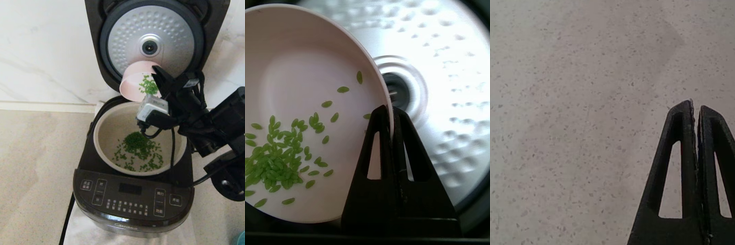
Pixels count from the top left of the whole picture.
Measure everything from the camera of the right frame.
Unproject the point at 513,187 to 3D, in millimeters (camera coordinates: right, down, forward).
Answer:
(-88, 59, 327)

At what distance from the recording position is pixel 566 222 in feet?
0.996

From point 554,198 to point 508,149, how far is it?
0.071 meters

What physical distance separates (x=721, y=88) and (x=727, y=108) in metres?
0.027

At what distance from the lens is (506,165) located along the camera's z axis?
34.1 centimetres

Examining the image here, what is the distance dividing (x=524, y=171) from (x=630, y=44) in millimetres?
189

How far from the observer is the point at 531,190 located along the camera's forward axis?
0.324 meters

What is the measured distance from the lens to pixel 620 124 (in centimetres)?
35.2

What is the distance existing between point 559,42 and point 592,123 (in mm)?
126

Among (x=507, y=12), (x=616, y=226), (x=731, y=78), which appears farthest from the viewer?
(x=507, y=12)

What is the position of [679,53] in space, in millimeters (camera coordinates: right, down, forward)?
(79, -81, 400)

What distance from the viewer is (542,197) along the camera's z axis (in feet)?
1.047

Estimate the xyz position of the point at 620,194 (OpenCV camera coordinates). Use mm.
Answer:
(8, 64, 311)

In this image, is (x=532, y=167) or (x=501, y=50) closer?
(x=532, y=167)

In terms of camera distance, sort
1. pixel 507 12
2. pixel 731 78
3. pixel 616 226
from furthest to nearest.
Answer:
1. pixel 507 12
2. pixel 731 78
3. pixel 616 226

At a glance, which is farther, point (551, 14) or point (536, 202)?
point (551, 14)

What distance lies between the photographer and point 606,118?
0.358 metres

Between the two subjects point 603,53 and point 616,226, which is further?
point 603,53

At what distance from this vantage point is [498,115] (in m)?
0.373

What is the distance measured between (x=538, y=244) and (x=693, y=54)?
0.259 m

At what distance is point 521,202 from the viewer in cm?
31.9

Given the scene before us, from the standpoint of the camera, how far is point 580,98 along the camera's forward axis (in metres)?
0.375

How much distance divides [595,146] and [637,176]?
0.169 ft
